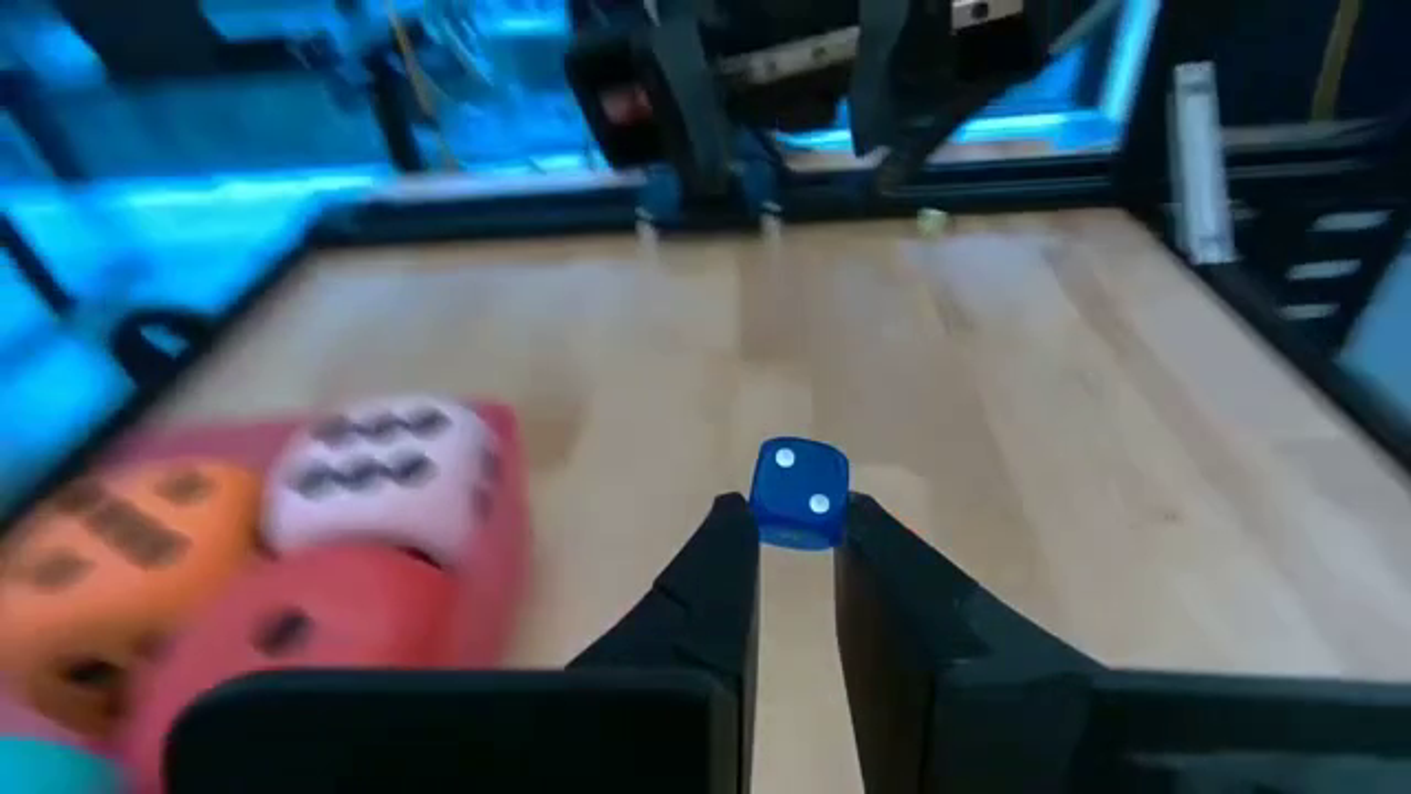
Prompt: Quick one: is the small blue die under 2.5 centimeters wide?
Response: yep

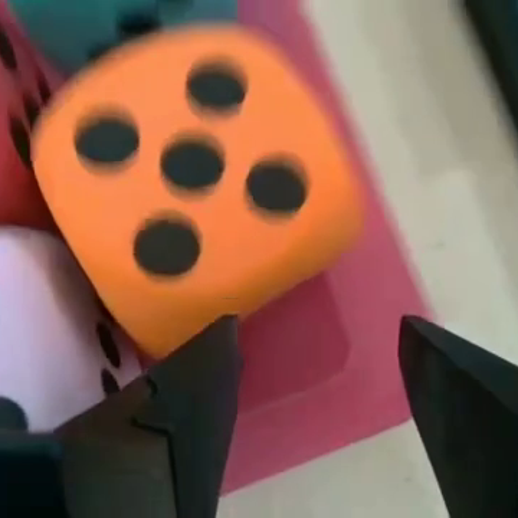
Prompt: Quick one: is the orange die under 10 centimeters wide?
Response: yep

